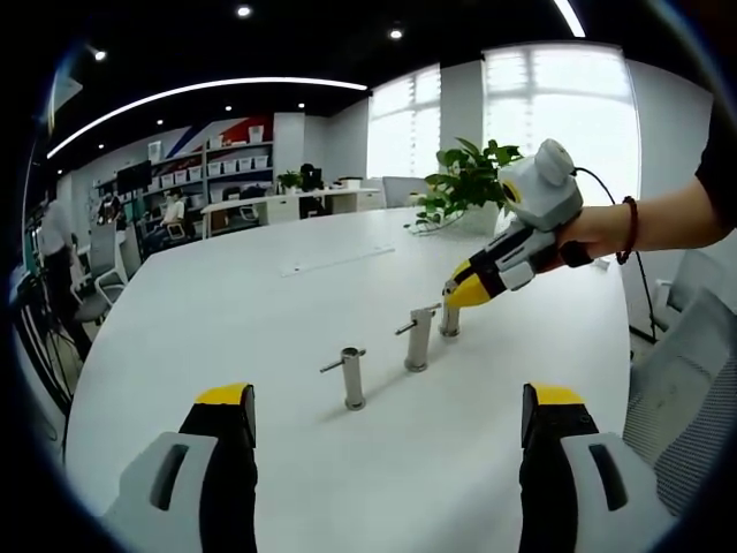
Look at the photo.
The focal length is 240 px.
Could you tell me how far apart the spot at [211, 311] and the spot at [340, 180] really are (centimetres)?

approx. 408.0cm

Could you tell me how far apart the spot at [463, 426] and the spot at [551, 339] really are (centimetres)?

approx. 19.9cm

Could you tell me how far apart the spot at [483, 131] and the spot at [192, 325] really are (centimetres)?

approx. 301.2cm

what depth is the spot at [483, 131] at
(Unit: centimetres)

approx. 225.2cm

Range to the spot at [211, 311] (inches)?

approx. 12.8in

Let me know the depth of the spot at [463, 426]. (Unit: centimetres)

approx. 17.4cm

